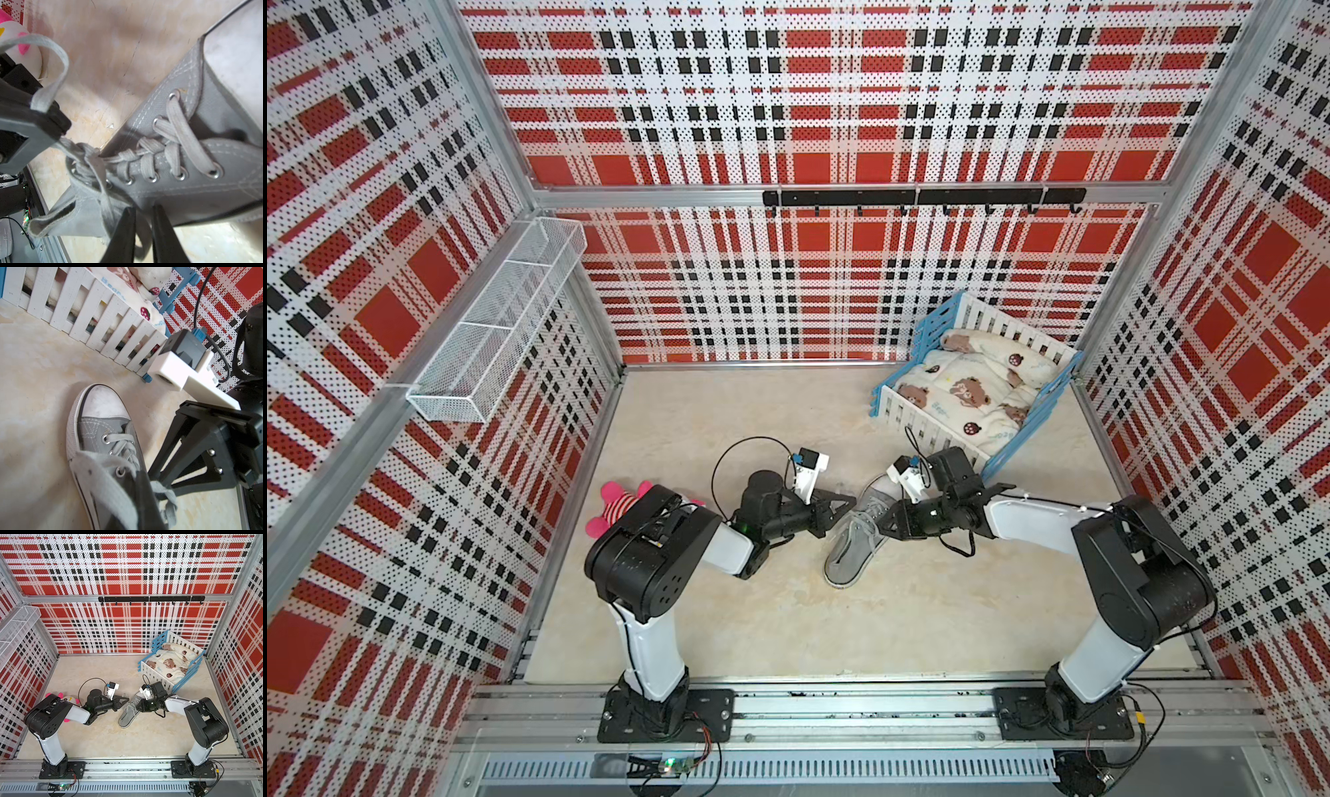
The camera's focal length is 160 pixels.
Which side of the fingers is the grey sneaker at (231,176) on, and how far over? Right: 3.9 centimetres.
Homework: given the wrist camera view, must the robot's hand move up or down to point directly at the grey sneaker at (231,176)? Up.
